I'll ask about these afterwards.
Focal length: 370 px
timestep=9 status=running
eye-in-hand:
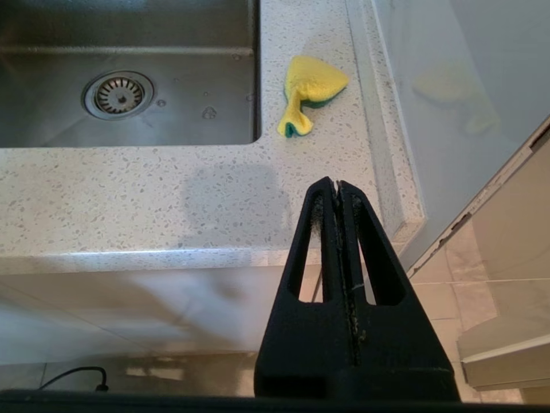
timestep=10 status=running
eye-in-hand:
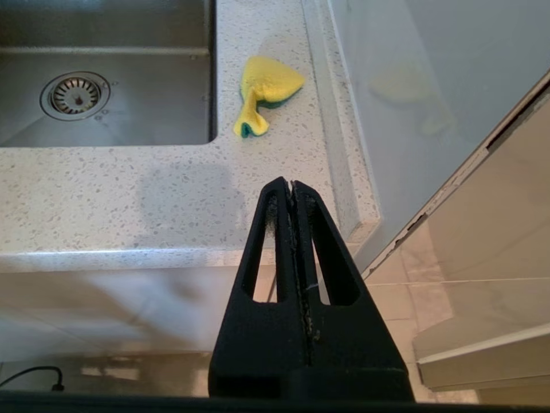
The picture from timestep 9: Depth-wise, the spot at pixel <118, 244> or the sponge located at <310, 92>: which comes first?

the spot at pixel <118, 244>

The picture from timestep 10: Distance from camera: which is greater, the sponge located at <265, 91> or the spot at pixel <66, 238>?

the sponge located at <265, 91>

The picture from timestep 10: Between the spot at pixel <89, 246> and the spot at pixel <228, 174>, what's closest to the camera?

the spot at pixel <89, 246>

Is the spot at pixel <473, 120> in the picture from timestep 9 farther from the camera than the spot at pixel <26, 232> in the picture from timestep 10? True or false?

false

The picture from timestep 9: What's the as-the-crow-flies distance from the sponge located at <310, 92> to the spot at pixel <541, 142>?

22.7 cm

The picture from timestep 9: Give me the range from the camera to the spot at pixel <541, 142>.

15.2 cm

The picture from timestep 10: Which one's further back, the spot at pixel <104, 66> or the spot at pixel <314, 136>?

the spot at pixel <104, 66>

